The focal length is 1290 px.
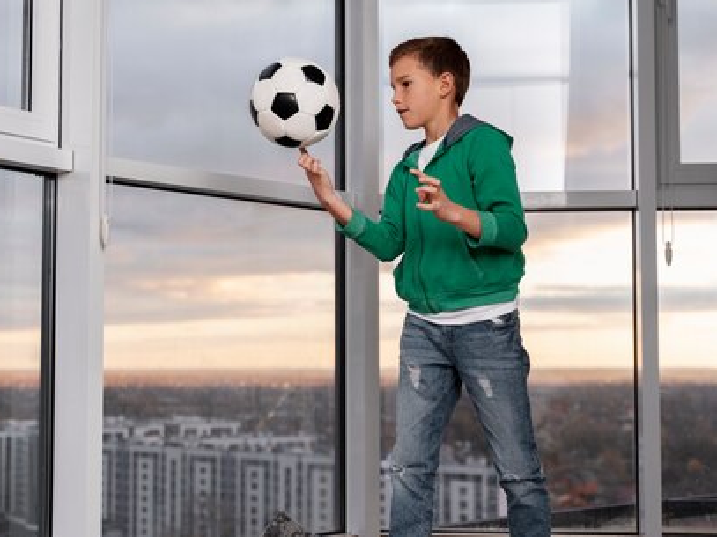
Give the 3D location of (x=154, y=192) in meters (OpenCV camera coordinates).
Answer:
(-0.46, -0.17, 2.90)

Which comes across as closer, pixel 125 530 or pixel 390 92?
pixel 125 530

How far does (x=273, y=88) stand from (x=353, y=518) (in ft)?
4.01

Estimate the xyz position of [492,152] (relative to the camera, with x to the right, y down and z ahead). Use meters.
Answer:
(0.27, -0.24, 2.64)

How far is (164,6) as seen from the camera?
2967 mm

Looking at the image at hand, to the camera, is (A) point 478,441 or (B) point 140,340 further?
(A) point 478,441

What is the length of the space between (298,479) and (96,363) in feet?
2.55

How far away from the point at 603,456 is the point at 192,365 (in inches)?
44.8

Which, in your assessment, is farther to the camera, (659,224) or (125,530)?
(659,224)

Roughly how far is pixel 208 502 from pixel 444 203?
1.02 metres

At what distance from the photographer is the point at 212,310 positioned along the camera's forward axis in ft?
9.99

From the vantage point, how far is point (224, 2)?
3099 mm

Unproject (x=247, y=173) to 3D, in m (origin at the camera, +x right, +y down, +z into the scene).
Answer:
(-0.27, -0.23, 3.13)

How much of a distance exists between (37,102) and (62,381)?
1.91ft

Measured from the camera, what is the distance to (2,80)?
2615 mm

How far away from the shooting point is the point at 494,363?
2.58 metres

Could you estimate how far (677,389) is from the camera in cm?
336

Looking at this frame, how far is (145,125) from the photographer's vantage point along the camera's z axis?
9.52 feet

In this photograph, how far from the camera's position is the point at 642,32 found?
337 centimetres

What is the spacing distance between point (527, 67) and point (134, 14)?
1100 millimetres

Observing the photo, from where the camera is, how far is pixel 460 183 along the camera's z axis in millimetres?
2662
